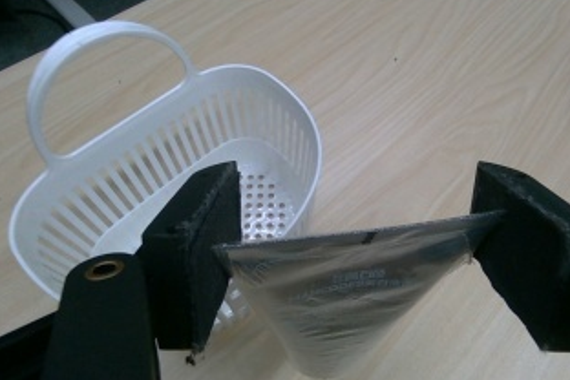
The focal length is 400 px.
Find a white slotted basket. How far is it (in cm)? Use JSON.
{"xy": [231, 116], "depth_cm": 28.0}
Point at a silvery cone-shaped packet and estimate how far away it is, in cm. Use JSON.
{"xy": [331, 285], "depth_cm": 7.9}
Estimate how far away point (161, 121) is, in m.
0.242
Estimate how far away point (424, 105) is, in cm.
37.7
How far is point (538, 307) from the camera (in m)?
0.075
